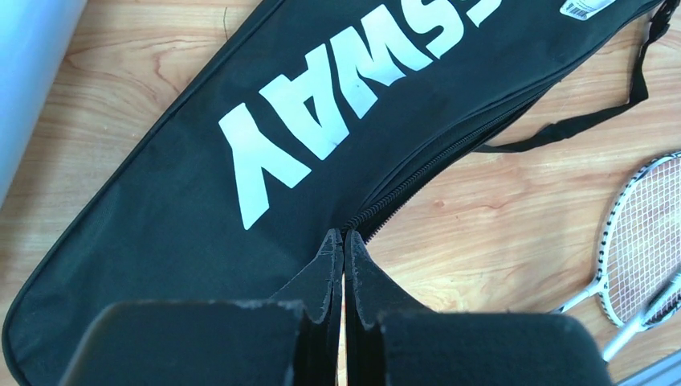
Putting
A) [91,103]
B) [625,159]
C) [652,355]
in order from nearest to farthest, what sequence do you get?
[91,103]
[625,159]
[652,355]

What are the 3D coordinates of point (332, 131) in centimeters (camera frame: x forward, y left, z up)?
(21.8, 0.9, 4.1)

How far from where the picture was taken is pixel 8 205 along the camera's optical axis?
0.572 feet

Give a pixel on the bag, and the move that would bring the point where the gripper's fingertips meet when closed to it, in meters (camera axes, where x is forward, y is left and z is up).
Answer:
(201, 202), offset (0.048, 0.081, 0.014)

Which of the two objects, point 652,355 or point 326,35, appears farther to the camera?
point 652,355

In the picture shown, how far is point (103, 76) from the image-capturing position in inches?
7.12

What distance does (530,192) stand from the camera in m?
0.31

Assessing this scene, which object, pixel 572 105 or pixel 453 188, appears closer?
pixel 453 188

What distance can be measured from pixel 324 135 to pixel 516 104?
5.90 inches

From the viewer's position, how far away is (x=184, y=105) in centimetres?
19.2

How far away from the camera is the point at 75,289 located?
0.589 ft

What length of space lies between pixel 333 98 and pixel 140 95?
0.357 feet

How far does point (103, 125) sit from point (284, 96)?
0.10m

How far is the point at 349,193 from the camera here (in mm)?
217

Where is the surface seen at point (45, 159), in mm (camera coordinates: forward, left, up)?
(177, 156, 19)

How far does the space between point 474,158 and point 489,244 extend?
78 mm

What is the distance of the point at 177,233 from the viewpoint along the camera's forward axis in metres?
0.19

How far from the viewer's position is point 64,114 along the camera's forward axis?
0.18m
